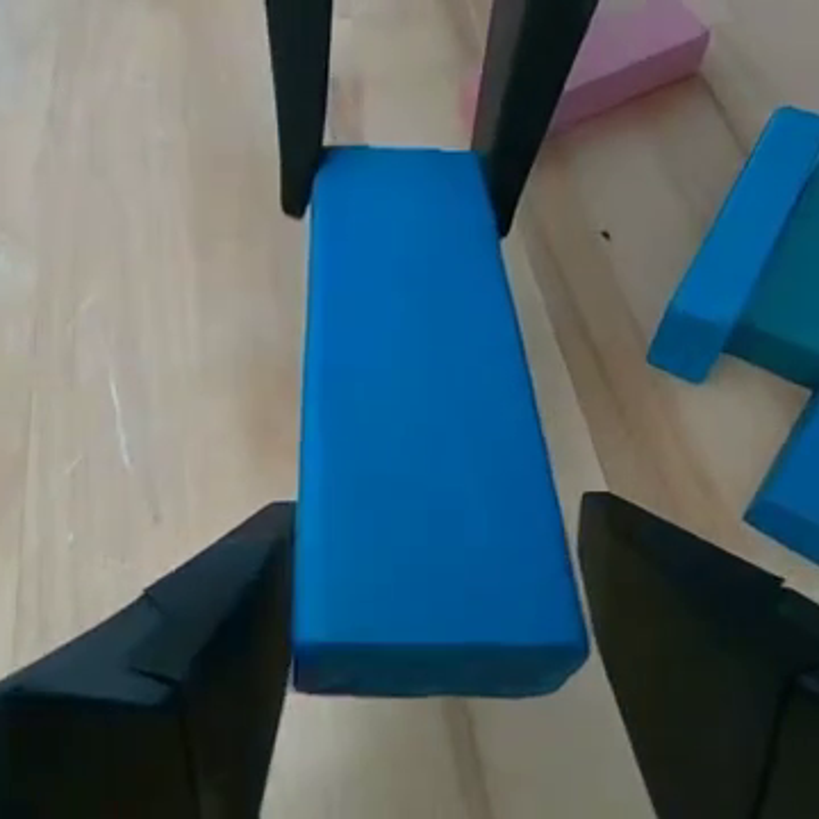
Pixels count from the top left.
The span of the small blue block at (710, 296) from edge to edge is 0.6 inches.
